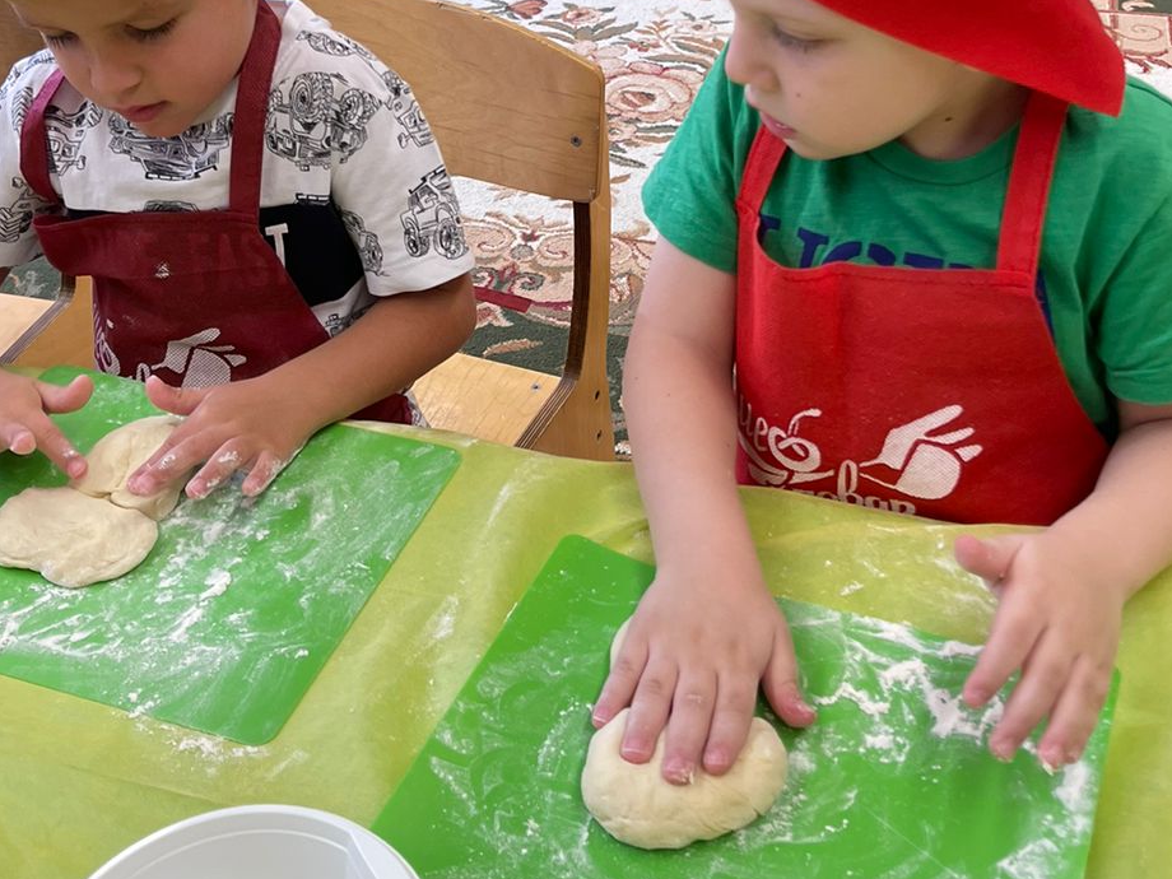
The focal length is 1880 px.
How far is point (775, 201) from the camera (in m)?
0.97
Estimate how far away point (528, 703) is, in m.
0.76
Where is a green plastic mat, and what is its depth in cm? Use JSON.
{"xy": [781, 875], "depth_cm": 68.7}
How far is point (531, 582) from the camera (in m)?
0.81
